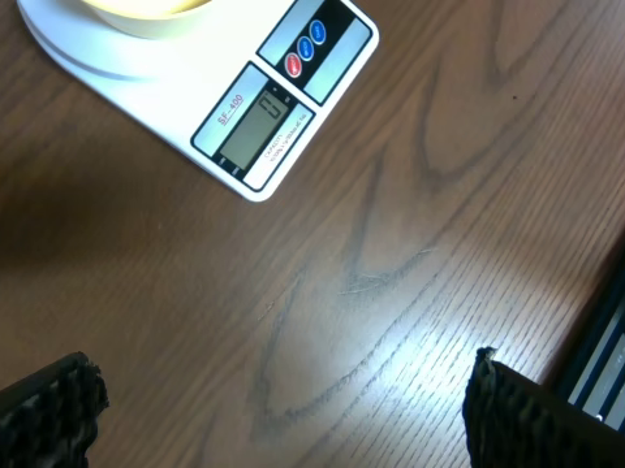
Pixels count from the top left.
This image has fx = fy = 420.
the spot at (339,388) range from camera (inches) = 11.6
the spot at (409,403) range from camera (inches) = 12.0
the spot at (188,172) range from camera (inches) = 11.1
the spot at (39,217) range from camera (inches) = 10.3
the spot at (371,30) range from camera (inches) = 11.6
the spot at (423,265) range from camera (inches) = 12.2
